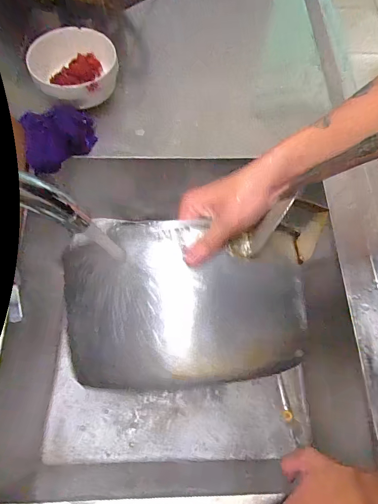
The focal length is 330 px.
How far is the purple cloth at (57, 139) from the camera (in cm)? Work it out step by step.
Edges: (25, 155), (97, 138)
Real size ≈ 12.8 cm
Apparent size = √((97 − 25)² + (155 − 138)²) = 74 px
Distance from the camera = focal length × real size / apparent size = 330 × 12.8 / 74 = 57.1 cm
